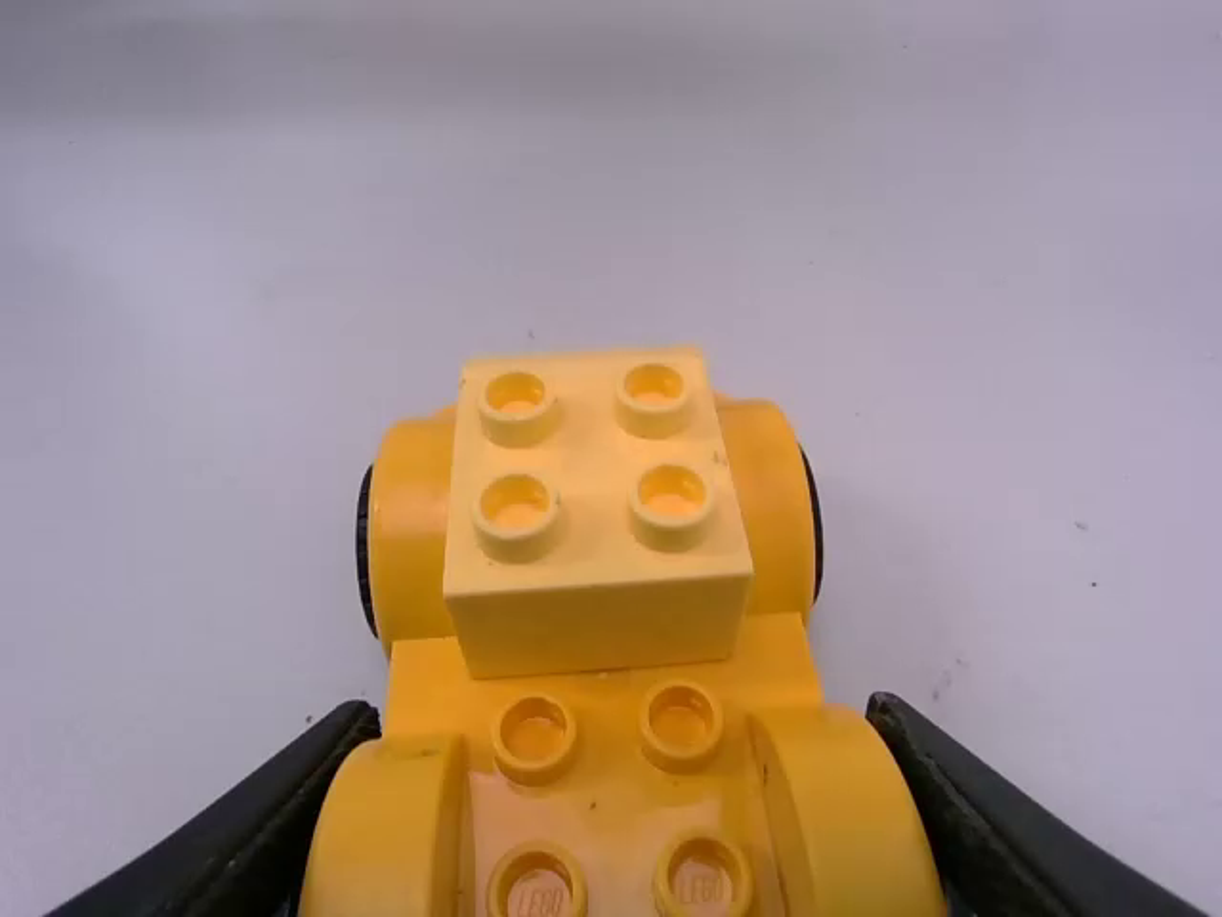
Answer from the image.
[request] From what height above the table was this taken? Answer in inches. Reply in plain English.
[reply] The lens's height over the table is 4.1 in.
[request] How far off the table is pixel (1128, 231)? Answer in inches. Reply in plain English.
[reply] Relative to the table, the height of pixel (1128, 231) is 0.0 in.
